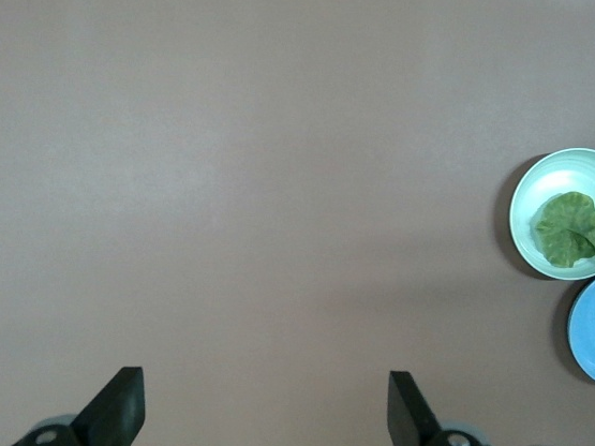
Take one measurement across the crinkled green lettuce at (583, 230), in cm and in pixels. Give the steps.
Physical span ≈ 9.6 cm
Edge pixels: (581, 258), (586, 195)
Span in pixels = √((586 - 581)² + (258 - 195)²) = 63 px
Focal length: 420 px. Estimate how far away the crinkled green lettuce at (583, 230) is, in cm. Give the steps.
Distance = focal length × physical span / span in pixels = 420 × 9.6 / 63 = 64.0 cm
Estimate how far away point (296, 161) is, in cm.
61.5
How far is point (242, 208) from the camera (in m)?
0.620
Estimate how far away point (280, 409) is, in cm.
65.1
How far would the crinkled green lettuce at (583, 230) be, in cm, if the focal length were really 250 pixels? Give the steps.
Distance = focal length × physical span / span in pixels = 250 × 9.6 / 63 = 38.1 cm
